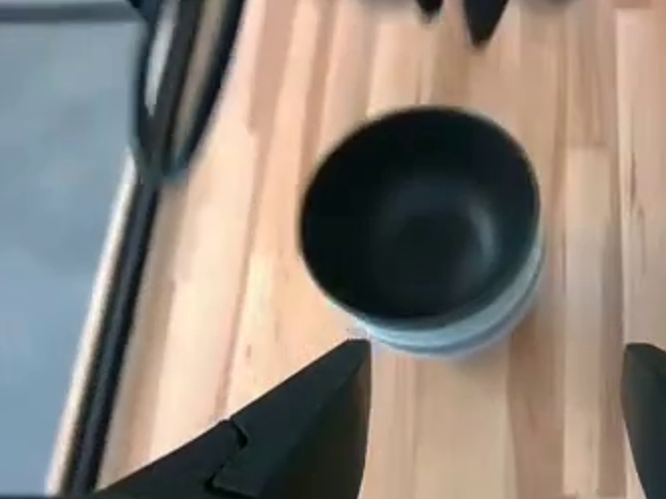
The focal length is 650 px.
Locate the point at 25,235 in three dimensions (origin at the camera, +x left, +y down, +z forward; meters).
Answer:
(0.753, -0.033, 1.774)

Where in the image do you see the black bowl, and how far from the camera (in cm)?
(420, 221), 43.8 cm

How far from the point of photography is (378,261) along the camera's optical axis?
1.407ft

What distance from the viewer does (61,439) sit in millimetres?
554

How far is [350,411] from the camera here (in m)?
0.091

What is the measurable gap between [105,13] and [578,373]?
189.0cm

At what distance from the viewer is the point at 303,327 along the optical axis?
53.8cm

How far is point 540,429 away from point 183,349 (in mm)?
295

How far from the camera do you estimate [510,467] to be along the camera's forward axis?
1.487ft

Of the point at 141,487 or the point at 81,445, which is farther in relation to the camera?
the point at 81,445

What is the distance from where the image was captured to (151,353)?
22.35 inches

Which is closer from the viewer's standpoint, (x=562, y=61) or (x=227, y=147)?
(x=562, y=61)

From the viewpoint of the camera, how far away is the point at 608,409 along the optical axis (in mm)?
446

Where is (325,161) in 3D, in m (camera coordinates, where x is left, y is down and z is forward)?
(0.003, -0.055, 0.411)

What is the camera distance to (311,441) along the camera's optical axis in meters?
0.076

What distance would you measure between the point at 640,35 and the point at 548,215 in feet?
0.636

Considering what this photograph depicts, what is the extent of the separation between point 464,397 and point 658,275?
0.178m

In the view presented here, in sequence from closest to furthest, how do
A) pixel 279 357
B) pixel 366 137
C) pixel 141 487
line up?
1. pixel 141 487
2. pixel 366 137
3. pixel 279 357
